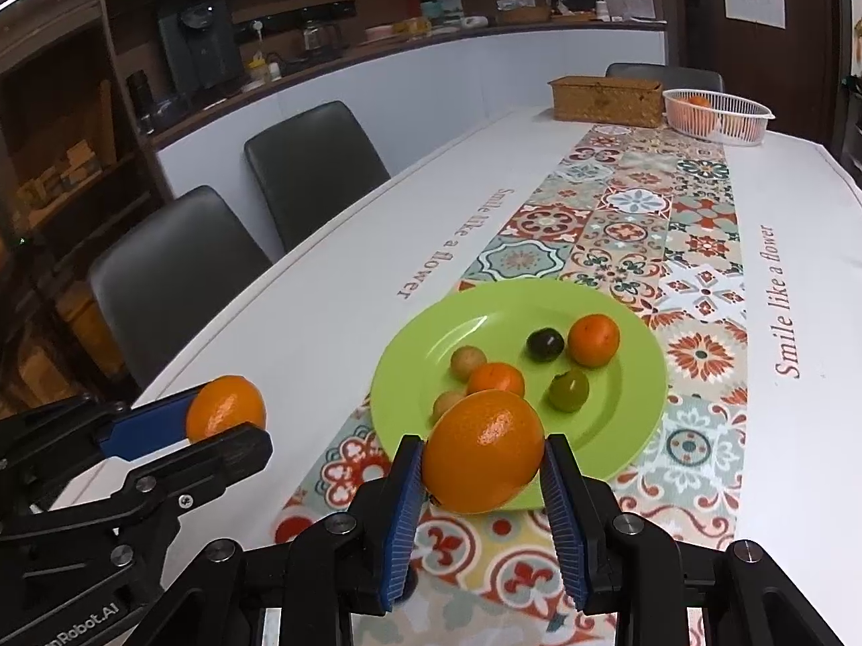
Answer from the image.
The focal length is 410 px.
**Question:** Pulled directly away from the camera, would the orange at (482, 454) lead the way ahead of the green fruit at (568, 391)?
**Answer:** no

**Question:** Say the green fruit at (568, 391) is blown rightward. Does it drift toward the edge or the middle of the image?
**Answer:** the edge

